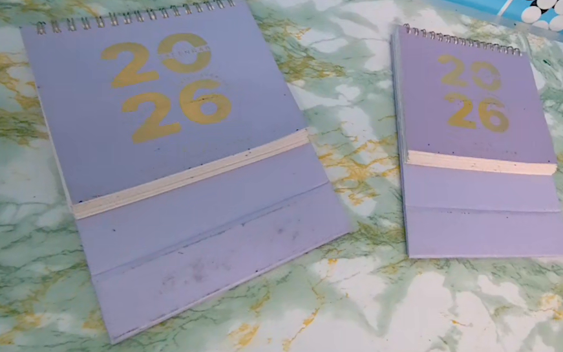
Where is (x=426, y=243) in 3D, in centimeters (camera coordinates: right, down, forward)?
(11.2, 5.0, 32.5)

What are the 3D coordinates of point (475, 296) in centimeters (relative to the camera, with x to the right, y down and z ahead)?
(14.9, 8.9, 31.5)

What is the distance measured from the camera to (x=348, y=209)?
13.44 inches

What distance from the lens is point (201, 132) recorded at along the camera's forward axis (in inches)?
13.79

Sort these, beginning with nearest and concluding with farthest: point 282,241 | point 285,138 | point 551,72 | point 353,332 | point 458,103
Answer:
1. point 353,332
2. point 282,241
3. point 285,138
4. point 458,103
5. point 551,72

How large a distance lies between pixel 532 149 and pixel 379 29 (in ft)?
0.618

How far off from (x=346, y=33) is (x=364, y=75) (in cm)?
4.8

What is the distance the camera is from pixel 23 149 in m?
0.352

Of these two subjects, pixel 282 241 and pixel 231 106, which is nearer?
pixel 282 241

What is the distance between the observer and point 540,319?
308 millimetres

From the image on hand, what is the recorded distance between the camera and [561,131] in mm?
390

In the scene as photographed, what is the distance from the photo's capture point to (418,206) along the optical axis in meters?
0.338

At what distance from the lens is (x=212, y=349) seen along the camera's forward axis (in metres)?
0.300

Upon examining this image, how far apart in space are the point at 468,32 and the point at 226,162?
0.288 metres

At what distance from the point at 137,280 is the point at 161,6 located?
0.713 ft

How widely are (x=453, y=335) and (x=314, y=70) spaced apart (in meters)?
0.239

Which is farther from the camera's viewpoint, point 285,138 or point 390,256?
point 285,138

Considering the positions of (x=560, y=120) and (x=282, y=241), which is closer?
(x=282, y=241)

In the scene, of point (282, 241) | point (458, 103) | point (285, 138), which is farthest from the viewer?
point (458, 103)

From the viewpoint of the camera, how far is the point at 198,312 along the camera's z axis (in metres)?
0.308

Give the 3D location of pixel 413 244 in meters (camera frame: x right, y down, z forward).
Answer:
(0.101, 0.050, 0.325)

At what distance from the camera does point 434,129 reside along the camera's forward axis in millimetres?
358

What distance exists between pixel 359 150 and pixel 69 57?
0.214 metres
